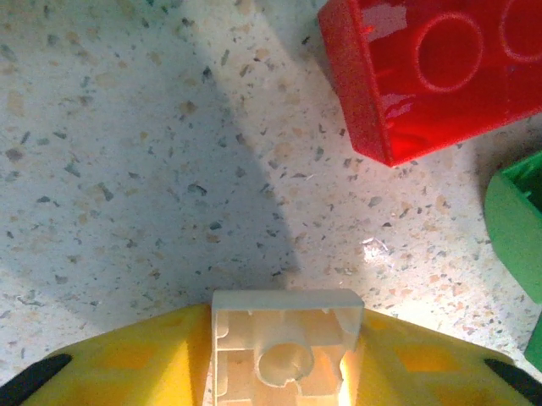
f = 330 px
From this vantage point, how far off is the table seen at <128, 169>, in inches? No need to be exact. Approximately 3 inches.
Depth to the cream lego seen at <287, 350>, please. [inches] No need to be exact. Roughly 3 inches.
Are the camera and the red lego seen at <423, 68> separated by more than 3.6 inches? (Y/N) N
